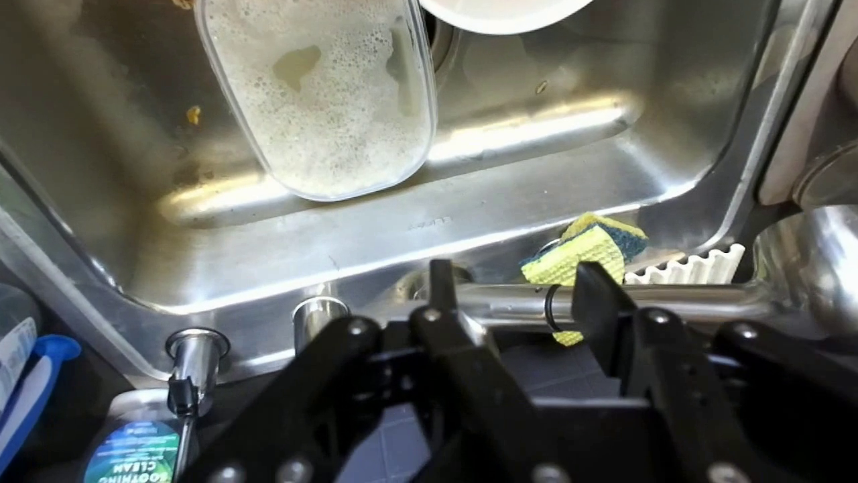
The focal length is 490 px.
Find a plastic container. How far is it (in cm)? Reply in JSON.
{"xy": [323, 61], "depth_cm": 36.0}
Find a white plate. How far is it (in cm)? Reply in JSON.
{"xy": [507, 22], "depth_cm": 38.2}
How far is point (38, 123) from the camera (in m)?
0.311
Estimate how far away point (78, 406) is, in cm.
43.4
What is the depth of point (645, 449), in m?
0.085
